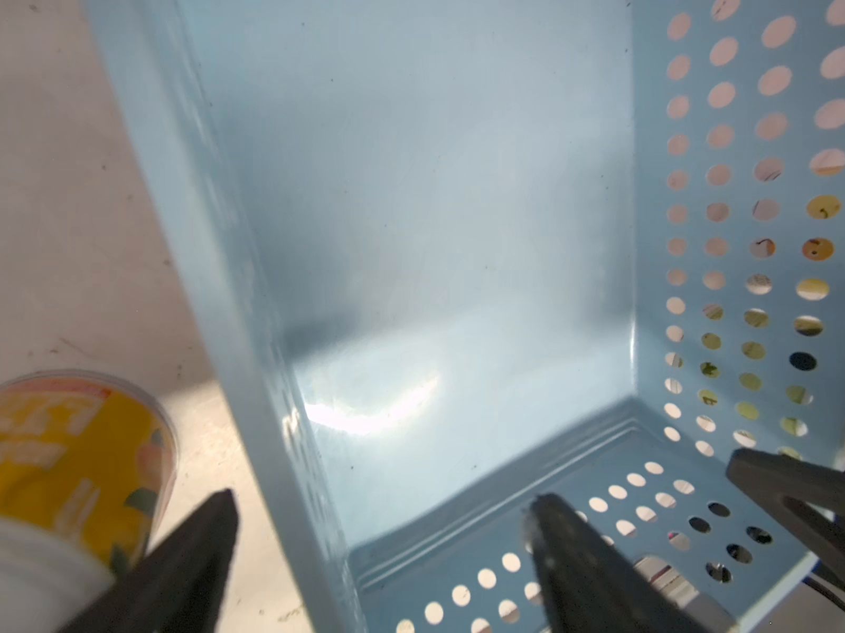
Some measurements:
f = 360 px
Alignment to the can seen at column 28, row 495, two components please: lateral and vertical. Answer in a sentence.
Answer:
2.9 inches left and 1.0 inches up should do it.
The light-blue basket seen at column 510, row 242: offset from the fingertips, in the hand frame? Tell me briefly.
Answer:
Estimate: 2.2 inches right, 1.6 inches up and 3.9 inches forward.
